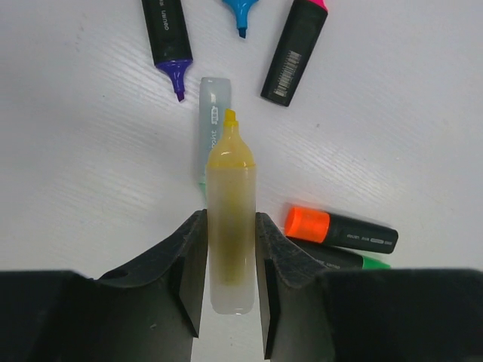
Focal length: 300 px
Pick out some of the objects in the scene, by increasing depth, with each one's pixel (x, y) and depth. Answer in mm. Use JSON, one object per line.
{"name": "black purple highlighter", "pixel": [169, 39], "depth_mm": 200}
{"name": "black purple highlighter", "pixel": [302, 29], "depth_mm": 212}
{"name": "black orange highlighter", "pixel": [316, 226], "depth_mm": 245}

